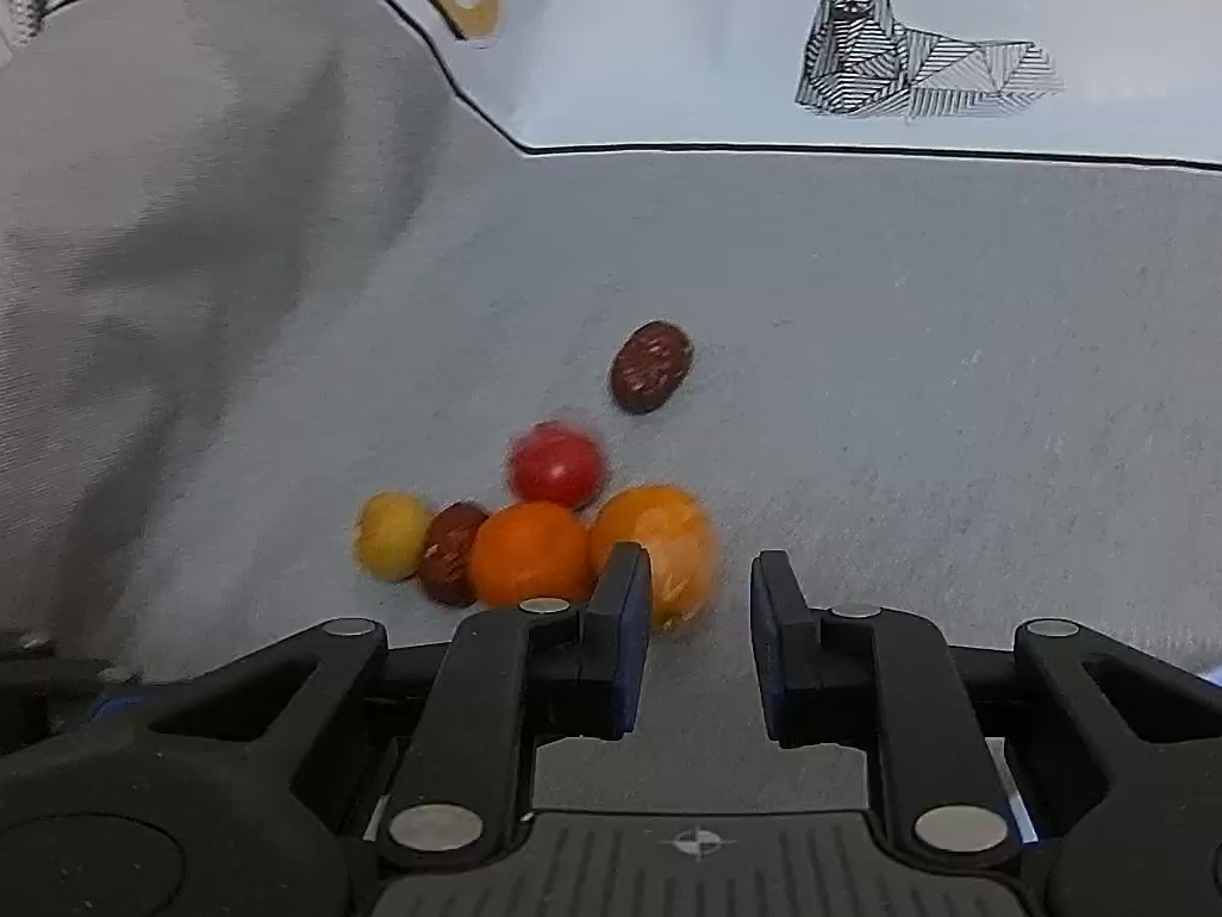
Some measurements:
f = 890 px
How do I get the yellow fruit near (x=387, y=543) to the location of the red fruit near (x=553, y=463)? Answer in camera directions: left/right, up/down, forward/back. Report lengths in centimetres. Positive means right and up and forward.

[5.4, 2.6, 0.3]

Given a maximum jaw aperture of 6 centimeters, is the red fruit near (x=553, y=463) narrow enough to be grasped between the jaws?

Yes

